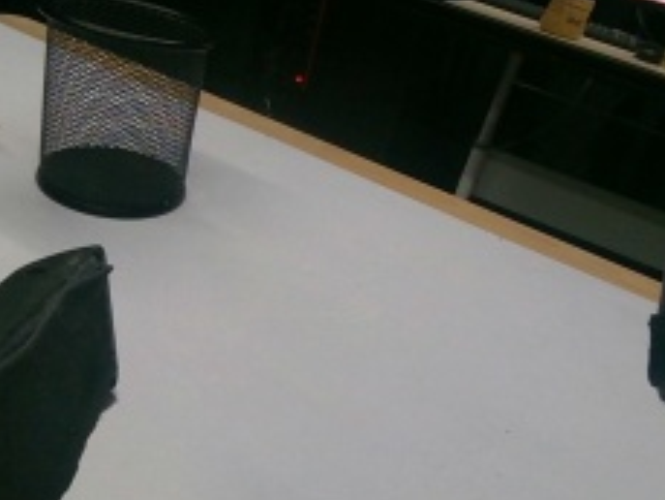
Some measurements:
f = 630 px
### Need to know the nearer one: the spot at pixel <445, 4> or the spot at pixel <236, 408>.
the spot at pixel <236, 408>

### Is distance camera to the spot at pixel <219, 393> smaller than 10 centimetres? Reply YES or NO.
NO

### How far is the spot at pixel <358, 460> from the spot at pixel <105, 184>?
19.5 centimetres

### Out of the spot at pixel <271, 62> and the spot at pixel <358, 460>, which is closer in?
the spot at pixel <358, 460>

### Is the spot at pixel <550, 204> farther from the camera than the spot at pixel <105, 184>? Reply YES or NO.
YES

